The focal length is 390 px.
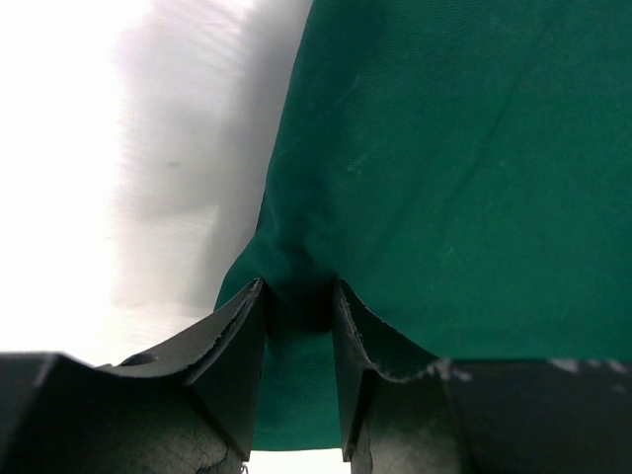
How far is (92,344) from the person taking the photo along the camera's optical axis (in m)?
0.198

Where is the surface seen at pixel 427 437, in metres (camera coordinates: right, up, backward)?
(0.009, -0.016, -0.032)

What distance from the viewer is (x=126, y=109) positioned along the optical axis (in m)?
0.153

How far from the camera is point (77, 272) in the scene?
0.178 metres

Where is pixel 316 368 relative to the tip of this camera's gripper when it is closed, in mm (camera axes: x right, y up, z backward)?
(6, -33, -3)

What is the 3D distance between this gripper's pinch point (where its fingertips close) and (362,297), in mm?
25

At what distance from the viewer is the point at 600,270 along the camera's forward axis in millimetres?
191

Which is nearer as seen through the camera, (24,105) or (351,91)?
(351,91)

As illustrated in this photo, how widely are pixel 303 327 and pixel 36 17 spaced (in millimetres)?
142

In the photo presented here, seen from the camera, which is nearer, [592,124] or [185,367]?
[185,367]

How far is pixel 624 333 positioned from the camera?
207 millimetres

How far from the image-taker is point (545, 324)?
200 millimetres

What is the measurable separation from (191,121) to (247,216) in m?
0.052

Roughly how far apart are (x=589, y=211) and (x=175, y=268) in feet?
0.646

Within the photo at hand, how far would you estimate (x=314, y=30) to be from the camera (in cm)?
10.7

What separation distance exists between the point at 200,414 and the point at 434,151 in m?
0.113

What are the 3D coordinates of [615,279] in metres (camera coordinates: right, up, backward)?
(0.152, -0.019, -0.193)

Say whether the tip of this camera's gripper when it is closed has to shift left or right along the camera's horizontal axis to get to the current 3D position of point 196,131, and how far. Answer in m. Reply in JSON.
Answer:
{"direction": "left", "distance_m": 0.045}

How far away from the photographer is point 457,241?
0.160 metres

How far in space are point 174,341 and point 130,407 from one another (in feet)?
0.138

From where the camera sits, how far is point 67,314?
0.611ft

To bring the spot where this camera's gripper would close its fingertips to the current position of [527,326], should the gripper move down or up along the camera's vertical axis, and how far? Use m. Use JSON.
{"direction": "down", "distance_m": 0.027}

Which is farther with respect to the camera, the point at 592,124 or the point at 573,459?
the point at 592,124

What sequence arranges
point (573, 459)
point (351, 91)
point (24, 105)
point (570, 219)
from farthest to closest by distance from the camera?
point (570, 219)
point (24, 105)
point (351, 91)
point (573, 459)

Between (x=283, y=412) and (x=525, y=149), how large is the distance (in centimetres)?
14.2

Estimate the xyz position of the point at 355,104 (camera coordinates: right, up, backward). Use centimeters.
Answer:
(1.3, 4.1, -11.6)

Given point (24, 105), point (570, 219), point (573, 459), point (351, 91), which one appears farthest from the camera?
point (570, 219)
